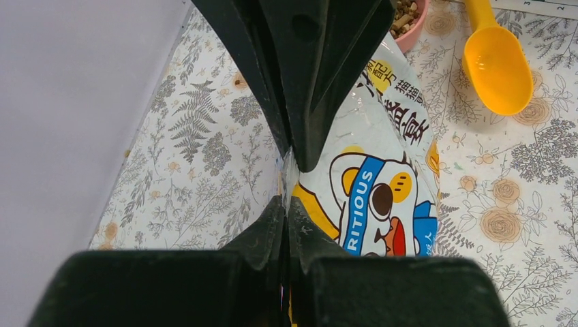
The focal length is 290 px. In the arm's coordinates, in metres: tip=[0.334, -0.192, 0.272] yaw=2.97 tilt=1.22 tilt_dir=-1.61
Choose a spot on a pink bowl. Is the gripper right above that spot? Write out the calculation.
Pink bowl: at (406, 41)
Going straight down, the gripper lands at: (355, 241)
Gap right in the picture ≈ 0.092 m
Gap up in the picture ≈ 0.255 m
Picture right, in the arm's axes = (cos(yaw), sin(yaw)) = (cos(2.97), sin(2.97)) = (-0.985, 0.171)
Picture up, in the arm's axes = (-sin(yaw), cos(yaw)) = (-0.171, -0.985)
Move = gap right × picture right + gap up × picture up = 0.092 × (-0.985, 0.171) + 0.255 × (-0.171, -0.985) = (-0.134, -0.235) m
Target = tip + move = (0.334, -0.192) + (-0.134, -0.235) = (0.200, -0.427) m
Distance to move = √((-0.134)² + (-0.235)²) = 0.271 m
Lined up (within 0.02 m)? 0.271 ≥ 0.02, so no
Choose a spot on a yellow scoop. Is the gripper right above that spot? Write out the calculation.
Yellow scoop: at (496, 67)
Going straight down, the gripper lands at: (355, 241)
Gap right in the picture ≈ 0.193 m
Gap up in the picture ≈ 0.206 m
Picture right, in the arm's axes = (cos(yaw), sin(yaw)) = (cos(2.97), sin(2.97)) = (-0.985, 0.171)
Picture up, in the arm's axes = (-sin(yaw), cos(yaw)) = (-0.171, -0.985)
Move = gap right × picture right + gap up × picture up = 0.193 × (-0.985, 0.171) + 0.206 × (-0.171, -0.985) = (-0.225, -0.170) m
Target = tip + move = (0.334, -0.192) + (-0.225, -0.170) = (0.109, -0.362) m
Distance to move = √((-0.225)² + (-0.170)²) = 0.282 m
Lined up (within 0.02 m)? 0.282 ≥ 0.02, so no
